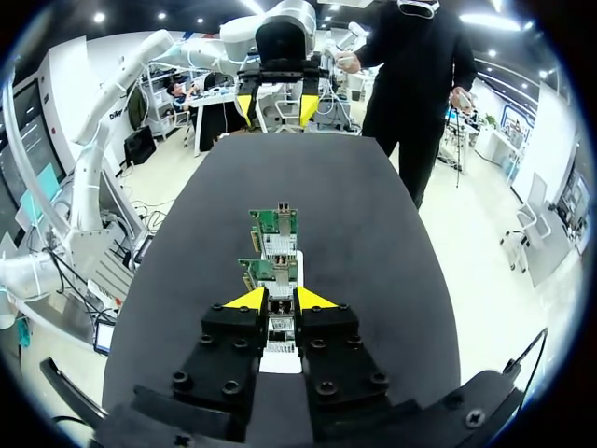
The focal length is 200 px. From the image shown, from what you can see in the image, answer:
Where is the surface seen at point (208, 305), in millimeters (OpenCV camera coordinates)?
(-141, 157, 308)

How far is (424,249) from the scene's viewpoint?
35.5 cm

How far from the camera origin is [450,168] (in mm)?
2053

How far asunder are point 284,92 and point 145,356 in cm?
283.7

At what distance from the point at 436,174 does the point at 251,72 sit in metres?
2.610

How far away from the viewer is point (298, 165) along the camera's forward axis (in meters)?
0.598

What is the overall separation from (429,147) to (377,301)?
82.5 cm

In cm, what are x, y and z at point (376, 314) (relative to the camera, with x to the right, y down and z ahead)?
(14.9, 16.2, 28.0)

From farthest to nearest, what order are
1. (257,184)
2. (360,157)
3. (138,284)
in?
(360,157) > (257,184) > (138,284)

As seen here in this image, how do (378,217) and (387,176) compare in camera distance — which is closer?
(378,217)

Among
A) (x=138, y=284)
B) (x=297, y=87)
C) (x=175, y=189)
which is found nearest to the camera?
(x=138, y=284)

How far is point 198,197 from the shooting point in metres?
0.520

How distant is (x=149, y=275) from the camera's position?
1.134 feet

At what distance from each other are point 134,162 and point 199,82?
5.537 feet

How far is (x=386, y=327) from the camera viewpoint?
26.0cm

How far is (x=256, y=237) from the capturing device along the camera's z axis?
29.0cm

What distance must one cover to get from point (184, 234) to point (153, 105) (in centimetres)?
378.3

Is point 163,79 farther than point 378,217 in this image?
Yes

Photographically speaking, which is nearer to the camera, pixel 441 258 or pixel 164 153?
pixel 441 258

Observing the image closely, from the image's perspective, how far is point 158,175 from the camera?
2170mm

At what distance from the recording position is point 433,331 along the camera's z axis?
9.14 inches

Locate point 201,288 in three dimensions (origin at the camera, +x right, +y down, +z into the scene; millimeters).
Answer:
(-162, 134, 331)

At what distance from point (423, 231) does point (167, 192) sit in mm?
2237
